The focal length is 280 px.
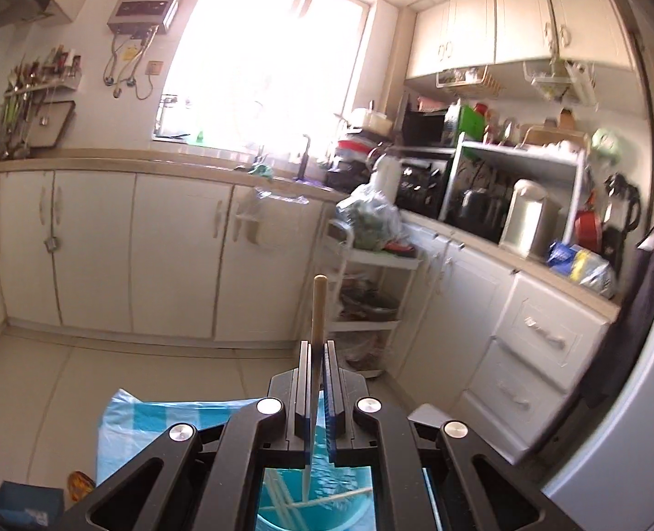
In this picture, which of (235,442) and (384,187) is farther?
(384,187)

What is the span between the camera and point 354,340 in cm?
119.5

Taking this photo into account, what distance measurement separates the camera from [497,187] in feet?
4.351

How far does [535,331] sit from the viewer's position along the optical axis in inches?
24.87

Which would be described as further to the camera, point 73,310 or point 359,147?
point 359,147

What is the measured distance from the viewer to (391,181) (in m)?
1.275

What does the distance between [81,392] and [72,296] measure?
1.320ft

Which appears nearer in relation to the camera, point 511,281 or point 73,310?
point 511,281

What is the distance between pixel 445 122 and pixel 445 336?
1100 millimetres

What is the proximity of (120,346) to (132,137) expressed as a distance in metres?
1.056

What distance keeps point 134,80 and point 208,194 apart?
0.939 meters

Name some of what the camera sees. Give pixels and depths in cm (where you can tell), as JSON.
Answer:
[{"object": "teal basket", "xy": [309, 527]}, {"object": "blue-and-white checked tablecloth", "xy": [153, 421], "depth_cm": 33.1}, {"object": "single wooden chopstick", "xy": [317, 311]}]

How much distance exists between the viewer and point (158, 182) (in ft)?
2.764

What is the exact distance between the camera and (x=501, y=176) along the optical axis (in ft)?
4.243

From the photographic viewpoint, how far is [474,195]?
1.103m

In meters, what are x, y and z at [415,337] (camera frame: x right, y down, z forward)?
(0.369, 0.295, 1.103)

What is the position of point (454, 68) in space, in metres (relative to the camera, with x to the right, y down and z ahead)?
(0.699, -1.065, 1.138)

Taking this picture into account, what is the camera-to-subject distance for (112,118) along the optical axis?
1.015m
